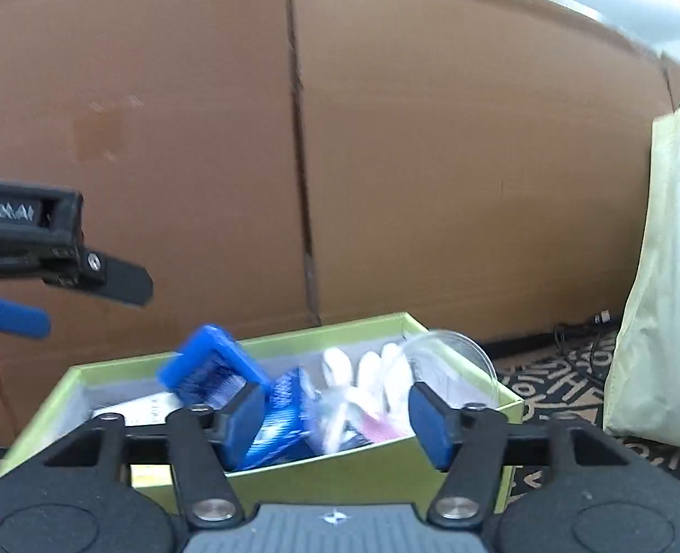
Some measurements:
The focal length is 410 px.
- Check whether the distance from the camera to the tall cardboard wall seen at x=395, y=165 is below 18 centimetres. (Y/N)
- N
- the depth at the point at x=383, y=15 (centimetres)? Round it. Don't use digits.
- thirty-six centimetres
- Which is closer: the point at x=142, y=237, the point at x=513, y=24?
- the point at x=142, y=237
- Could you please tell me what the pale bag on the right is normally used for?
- Carrying things.
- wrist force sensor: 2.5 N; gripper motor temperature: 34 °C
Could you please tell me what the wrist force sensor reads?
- 2.5 N
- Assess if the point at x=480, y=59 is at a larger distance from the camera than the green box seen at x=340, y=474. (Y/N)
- Y
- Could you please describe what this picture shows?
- A robot gripper's fingers are in front of an open green box holding blue packages, white plastic items and a clear round piece, with cardboard panels behind it and a pale bag to the right.
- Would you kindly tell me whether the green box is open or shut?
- The green box is open.
